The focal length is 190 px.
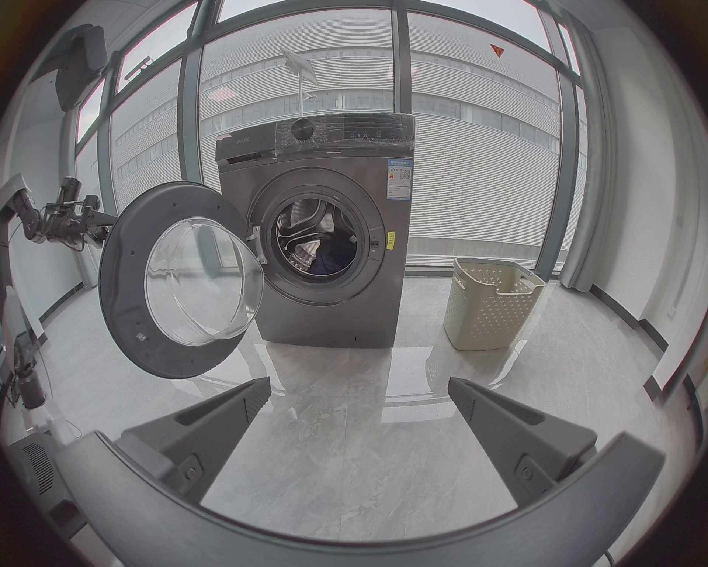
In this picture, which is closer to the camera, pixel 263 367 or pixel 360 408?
pixel 360 408

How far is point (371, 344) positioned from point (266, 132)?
81.9 cm

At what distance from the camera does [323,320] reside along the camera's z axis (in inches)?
28.39

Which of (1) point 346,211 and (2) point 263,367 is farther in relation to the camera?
(2) point 263,367

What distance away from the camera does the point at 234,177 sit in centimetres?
47.3

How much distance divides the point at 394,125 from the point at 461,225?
3.541ft

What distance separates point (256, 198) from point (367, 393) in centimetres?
73.6

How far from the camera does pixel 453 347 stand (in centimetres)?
78.8

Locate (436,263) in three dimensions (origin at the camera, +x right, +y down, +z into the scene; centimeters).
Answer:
(62.7, -15.2, 142.4)

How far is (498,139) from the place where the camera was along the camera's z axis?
2.988 feet

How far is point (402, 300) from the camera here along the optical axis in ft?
3.70

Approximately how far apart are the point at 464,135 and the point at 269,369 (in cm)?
167.3

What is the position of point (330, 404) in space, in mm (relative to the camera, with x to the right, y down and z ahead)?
(-86, 410, 579)

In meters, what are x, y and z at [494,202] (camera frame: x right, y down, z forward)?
(1.012, -0.588, 1.141)

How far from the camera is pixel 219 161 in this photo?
17.49 inches

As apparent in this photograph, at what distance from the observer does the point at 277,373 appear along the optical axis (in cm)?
68.0

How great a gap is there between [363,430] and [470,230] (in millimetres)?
1411

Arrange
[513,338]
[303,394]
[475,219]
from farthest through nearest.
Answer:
[475,219], [513,338], [303,394]

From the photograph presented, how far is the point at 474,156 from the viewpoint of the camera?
3.256 ft

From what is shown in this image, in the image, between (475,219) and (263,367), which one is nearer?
(263,367)

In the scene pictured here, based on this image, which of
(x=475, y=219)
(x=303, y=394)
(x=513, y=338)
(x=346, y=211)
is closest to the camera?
(x=346, y=211)

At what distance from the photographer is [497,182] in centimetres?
106.6

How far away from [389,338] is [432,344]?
0.733ft
